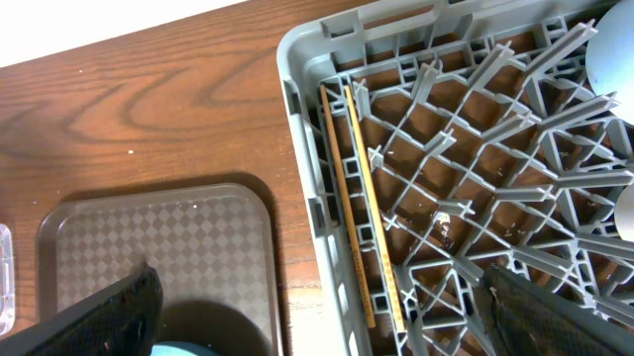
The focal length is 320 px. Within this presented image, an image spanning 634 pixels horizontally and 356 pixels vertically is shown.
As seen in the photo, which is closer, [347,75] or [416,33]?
[416,33]

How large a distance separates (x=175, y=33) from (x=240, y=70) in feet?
0.33

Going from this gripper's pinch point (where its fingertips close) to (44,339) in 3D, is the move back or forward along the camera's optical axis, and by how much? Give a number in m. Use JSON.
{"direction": "back", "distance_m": 0.040}

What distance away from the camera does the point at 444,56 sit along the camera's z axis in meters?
0.32

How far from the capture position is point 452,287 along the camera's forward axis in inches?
11.64

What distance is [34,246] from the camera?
0.41m

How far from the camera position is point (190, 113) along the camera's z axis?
14.81 inches

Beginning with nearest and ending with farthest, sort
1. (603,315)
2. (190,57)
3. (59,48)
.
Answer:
(603,315), (190,57), (59,48)

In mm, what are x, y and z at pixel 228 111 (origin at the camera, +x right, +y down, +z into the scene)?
(-98, -75, 367)

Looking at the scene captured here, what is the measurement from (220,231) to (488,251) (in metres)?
0.27

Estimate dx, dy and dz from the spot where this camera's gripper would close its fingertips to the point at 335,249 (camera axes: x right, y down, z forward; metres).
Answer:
(0.017, 0.024, 0.163)

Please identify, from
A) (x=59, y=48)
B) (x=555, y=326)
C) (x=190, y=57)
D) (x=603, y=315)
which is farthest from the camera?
(x=59, y=48)

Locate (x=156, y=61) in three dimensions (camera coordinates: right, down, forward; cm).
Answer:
(-19.3, -14.1, 39.0)

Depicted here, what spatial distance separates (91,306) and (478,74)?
0.31m

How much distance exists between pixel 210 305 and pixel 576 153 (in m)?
0.39

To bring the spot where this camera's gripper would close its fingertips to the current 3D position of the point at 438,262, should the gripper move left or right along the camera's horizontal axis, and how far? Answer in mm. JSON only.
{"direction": "right", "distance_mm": 114}

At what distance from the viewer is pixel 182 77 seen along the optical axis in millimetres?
381

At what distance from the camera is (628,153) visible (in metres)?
0.27

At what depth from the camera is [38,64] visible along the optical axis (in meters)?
0.43

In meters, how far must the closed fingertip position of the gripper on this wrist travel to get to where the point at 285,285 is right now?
0.26

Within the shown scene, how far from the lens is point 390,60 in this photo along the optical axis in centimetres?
31.6

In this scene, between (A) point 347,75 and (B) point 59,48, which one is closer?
(A) point 347,75

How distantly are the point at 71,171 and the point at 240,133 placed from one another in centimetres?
23.1

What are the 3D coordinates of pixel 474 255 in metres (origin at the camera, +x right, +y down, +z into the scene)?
(0.146, 0.072, 0.291)

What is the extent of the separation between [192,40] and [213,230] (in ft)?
0.75

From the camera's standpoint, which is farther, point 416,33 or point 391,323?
point 391,323

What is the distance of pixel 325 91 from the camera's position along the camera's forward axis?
1.071 ft
